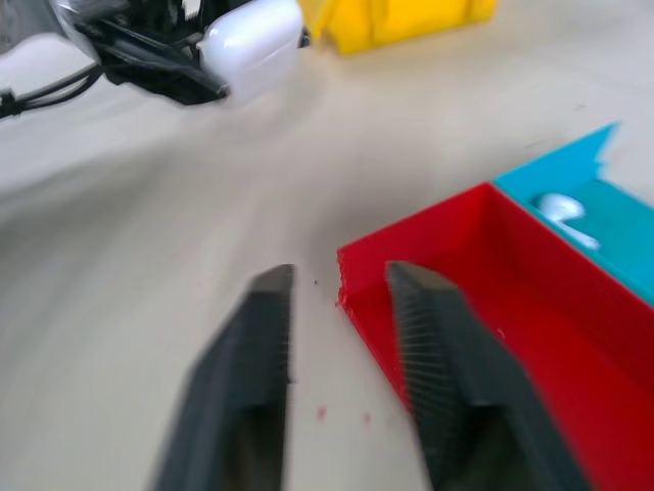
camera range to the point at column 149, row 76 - 7.3in
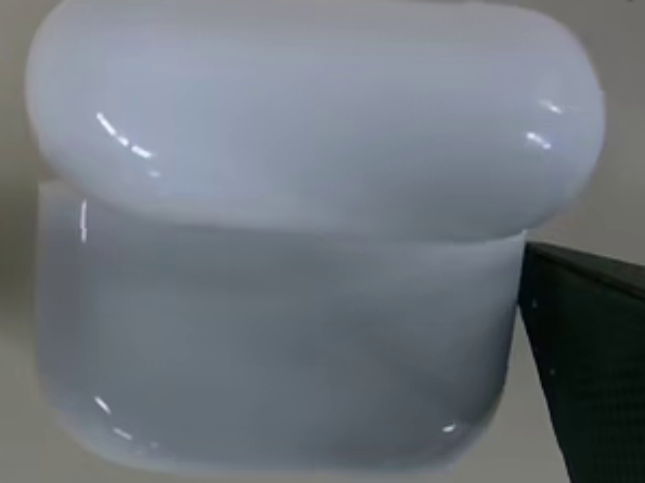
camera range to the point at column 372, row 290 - 3.4in
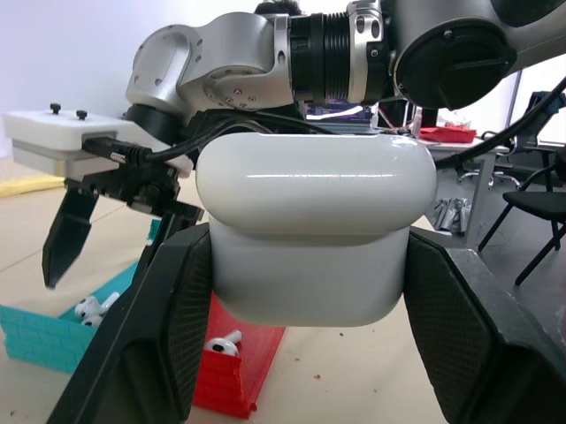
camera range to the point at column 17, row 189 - 20.7in
